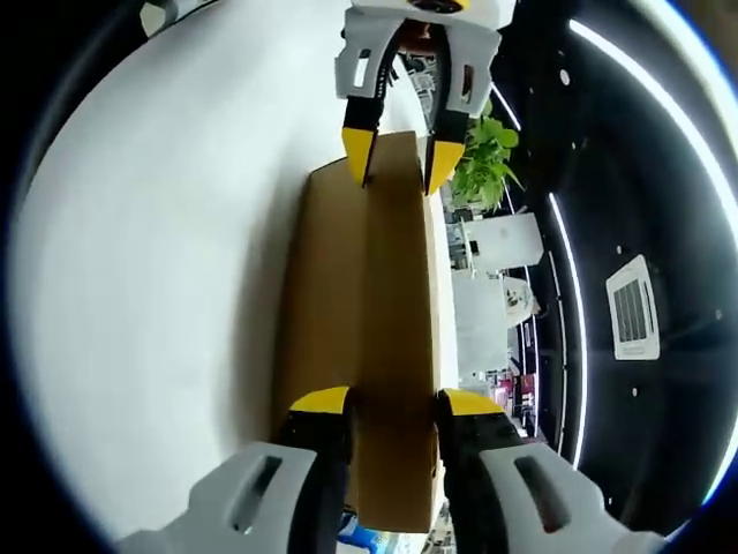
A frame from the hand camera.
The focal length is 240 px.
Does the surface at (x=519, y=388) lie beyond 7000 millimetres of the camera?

No.

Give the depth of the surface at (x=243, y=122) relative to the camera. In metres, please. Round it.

0.15 metres.

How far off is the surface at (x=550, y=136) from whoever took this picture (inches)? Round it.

113 inches.

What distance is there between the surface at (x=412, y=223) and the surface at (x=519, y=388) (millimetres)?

3693 millimetres.

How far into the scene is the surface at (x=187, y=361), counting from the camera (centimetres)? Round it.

10 centimetres.

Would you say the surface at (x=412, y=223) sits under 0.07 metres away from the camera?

No.

